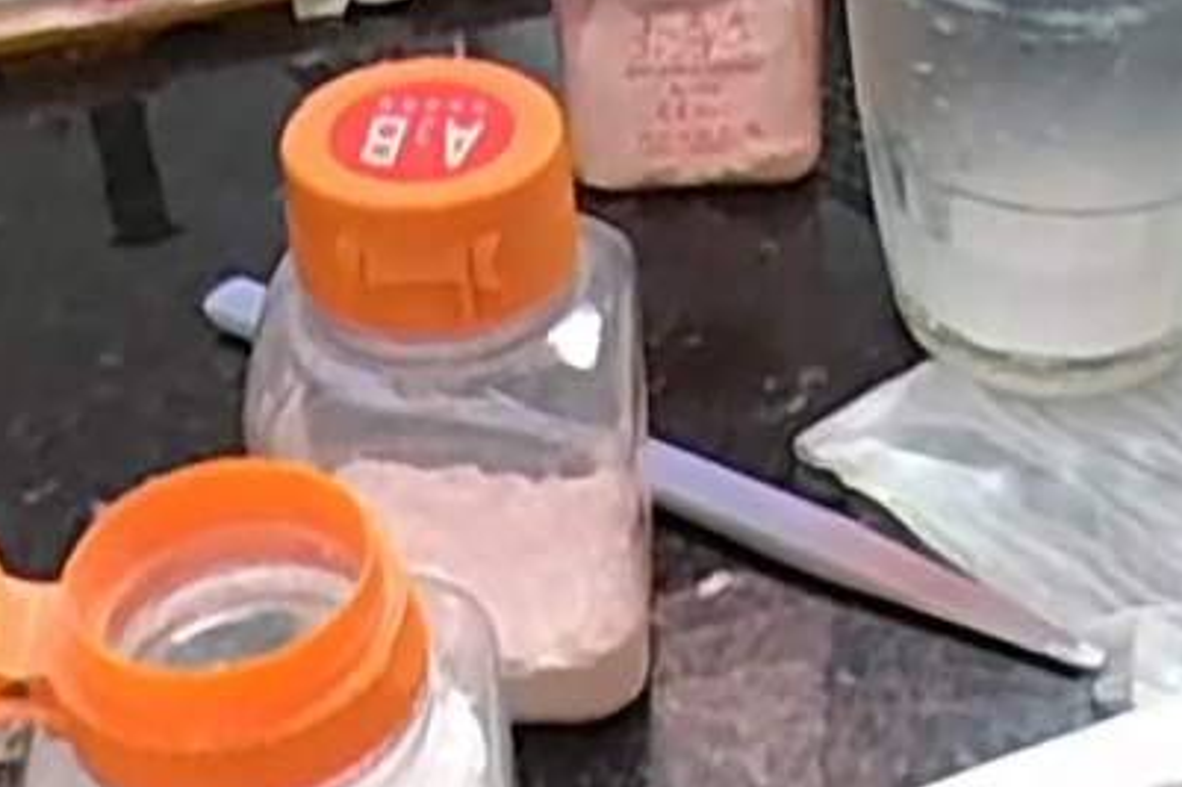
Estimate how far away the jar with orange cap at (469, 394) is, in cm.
23.4
